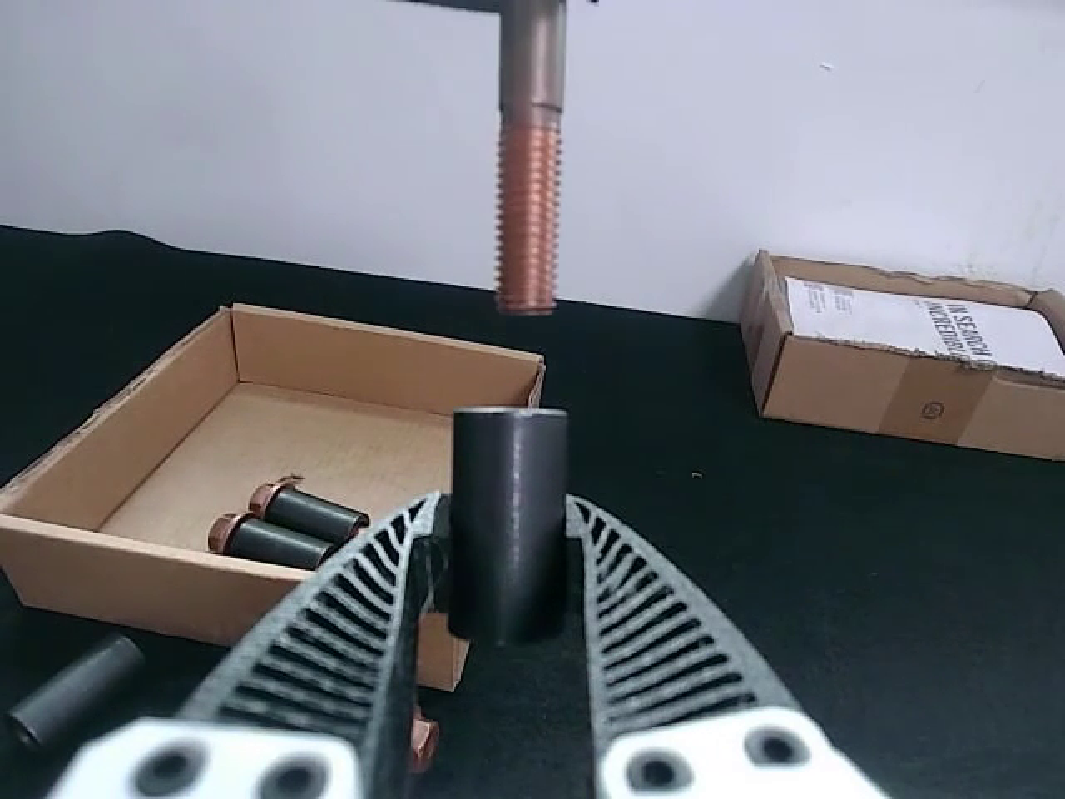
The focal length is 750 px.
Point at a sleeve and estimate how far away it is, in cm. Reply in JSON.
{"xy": [510, 448], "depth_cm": 12.0}
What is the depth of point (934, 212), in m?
0.46
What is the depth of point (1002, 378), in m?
0.39
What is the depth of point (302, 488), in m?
0.34
